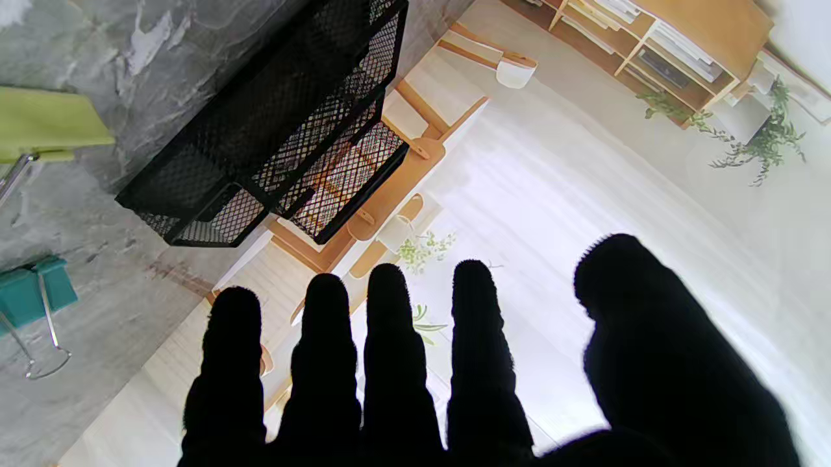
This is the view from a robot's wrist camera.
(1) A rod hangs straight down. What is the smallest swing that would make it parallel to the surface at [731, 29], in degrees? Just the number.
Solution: 3
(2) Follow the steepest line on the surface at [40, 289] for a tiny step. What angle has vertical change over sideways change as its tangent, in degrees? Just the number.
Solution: 45
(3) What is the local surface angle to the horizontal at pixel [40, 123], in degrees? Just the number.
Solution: 69
